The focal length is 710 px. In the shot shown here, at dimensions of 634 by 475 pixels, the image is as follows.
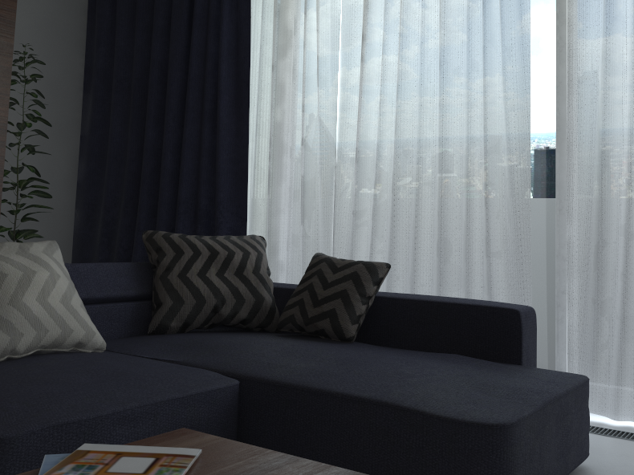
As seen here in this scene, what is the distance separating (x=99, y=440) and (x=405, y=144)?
230 cm

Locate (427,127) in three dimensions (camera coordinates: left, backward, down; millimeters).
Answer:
(-570, -3608, -569)

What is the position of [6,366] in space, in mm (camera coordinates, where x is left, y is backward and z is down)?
(938, -2231, 385)

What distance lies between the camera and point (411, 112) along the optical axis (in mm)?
3669

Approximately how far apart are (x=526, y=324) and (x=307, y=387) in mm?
968

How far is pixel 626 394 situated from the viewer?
3000 millimetres

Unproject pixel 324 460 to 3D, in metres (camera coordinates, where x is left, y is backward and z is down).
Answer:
(-0.02, -2.13, 0.64)

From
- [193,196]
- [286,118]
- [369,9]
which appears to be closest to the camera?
[369,9]

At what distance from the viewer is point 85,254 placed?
508 centimetres

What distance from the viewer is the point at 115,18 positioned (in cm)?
501

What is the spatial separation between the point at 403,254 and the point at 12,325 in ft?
6.48

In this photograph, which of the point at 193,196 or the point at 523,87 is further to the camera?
the point at 193,196

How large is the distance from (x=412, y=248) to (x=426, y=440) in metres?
1.77

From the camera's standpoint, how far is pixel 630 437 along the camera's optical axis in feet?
9.23

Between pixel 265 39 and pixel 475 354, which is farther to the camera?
pixel 265 39

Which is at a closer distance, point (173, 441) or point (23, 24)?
point (173, 441)

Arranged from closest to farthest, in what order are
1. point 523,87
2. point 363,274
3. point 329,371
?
point 329,371, point 363,274, point 523,87

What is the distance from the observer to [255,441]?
2.28 meters

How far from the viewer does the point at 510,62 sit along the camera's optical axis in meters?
3.34

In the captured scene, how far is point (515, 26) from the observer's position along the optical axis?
11.0 feet

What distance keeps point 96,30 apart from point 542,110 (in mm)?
3276

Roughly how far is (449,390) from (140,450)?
107cm

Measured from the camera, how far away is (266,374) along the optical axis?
2303 mm
